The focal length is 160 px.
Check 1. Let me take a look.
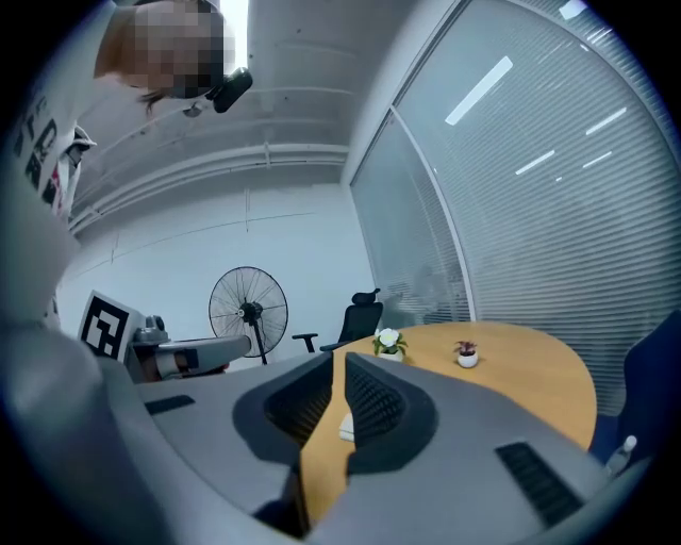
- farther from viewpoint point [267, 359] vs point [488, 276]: Point [267, 359]
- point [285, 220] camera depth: 1.89 m
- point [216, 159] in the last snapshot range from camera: 1.27 m
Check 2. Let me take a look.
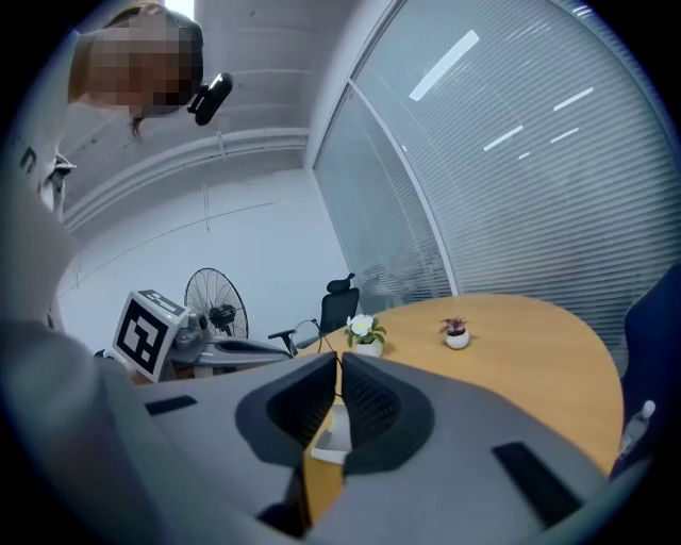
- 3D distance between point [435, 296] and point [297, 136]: 2.24 m
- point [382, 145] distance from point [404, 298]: 1.06 m
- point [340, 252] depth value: 1.84 m
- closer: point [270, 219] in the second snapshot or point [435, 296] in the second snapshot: Point [435, 296] in the second snapshot
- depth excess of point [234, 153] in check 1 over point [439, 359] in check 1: 0.84 m
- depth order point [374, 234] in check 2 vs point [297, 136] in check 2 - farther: Point [297, 136] in check 2
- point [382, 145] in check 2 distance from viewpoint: 0.84 m
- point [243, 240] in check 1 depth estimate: 1.73 m
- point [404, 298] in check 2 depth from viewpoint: 1.12 m
